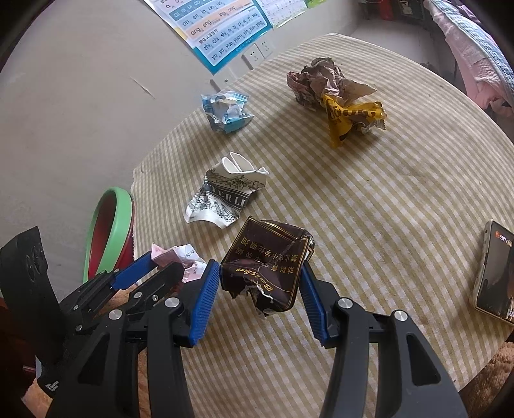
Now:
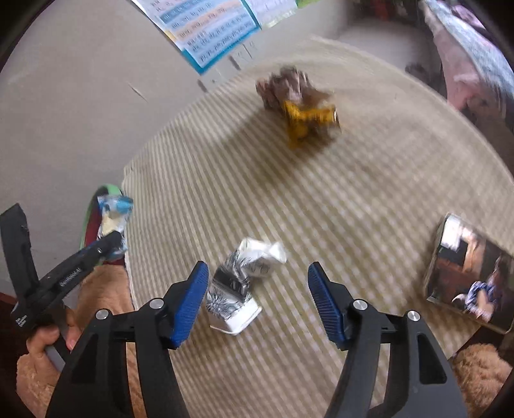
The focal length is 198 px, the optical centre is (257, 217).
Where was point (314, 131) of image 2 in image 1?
[356, 128]
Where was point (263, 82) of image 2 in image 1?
[296, 73]
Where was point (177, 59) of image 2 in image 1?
[188, 58]
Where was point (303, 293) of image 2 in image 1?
hidden
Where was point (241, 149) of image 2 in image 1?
[272, 146]
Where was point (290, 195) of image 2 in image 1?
[336, 200]
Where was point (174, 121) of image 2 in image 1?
[189, 118]
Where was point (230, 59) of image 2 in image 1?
[242, 57]
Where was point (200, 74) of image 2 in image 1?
[212, 72]
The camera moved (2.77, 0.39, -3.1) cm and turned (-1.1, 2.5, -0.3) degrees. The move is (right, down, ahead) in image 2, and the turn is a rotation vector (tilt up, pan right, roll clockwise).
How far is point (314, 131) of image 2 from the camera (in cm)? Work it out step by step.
Match in image 1: (356, 128)
Lens distortion: too large to triangulate
Estimated depth ≈ 20.0 cm
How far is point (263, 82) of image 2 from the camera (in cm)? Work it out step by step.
Match in image 1: (296, 73)
Lens distortion: too large to triangulate
Estimated depth ≈ 20.5 cm
